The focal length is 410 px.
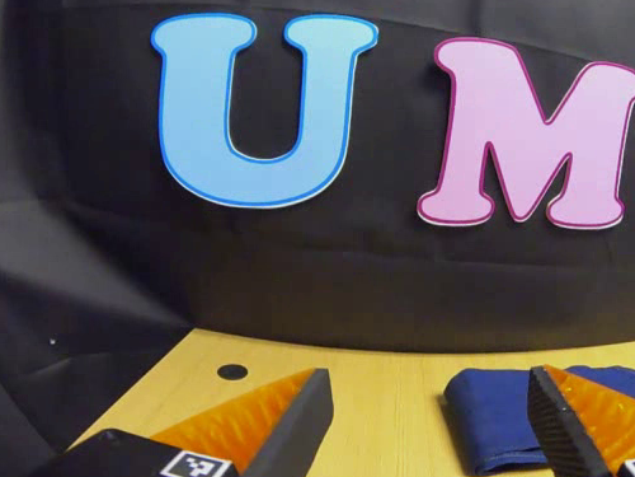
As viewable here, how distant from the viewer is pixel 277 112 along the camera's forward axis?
2.049 ft

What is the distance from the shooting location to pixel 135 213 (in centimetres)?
73.7

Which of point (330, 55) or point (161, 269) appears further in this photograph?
point (161, 269)

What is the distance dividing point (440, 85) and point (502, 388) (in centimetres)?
57.5

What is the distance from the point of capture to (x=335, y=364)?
77.3 cm

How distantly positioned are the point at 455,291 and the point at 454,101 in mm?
386

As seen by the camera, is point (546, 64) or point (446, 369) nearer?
point (546, 64)

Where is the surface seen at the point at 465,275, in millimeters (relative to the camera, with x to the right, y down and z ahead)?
(261, 80, 692)

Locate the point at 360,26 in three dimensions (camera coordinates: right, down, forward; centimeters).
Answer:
(4.8, -37.1, 55.1)

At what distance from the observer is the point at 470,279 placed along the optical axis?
69.3 centimetres

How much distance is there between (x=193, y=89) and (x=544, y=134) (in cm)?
59.1

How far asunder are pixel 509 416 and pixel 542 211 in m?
0.40

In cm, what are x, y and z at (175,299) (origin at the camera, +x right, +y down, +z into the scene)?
(-30.9, 15.1, 83.3)

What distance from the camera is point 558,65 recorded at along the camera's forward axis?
51.9cm

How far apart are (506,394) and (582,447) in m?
0.59

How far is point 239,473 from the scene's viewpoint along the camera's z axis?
0.291ft

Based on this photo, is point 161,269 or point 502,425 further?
point 161,269

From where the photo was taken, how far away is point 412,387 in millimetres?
689

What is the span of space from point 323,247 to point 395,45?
1.329ft

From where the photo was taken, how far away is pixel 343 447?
0.55m

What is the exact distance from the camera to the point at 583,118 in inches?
20.80
